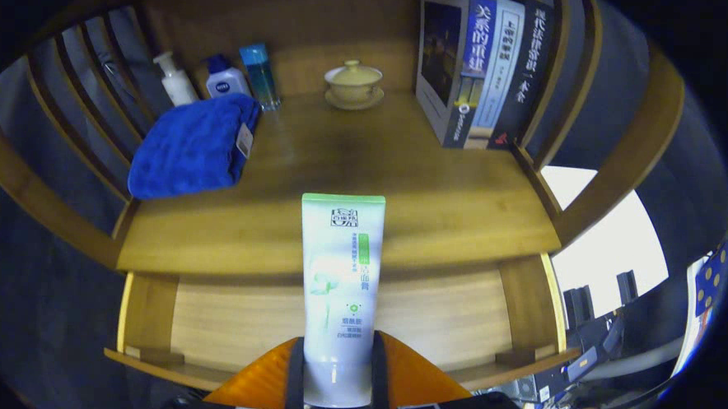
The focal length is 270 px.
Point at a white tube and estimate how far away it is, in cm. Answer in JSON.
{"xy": [341, 281], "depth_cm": 12.0}
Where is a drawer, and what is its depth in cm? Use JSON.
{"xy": [232, 322], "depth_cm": 36.5}
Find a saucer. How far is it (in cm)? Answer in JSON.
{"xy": [354, 106], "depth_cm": 38.7}
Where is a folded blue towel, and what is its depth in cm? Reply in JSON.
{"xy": [191, 147], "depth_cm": 30.9}
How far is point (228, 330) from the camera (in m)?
0.358
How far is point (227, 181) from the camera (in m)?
0.308
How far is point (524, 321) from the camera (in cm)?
29.6
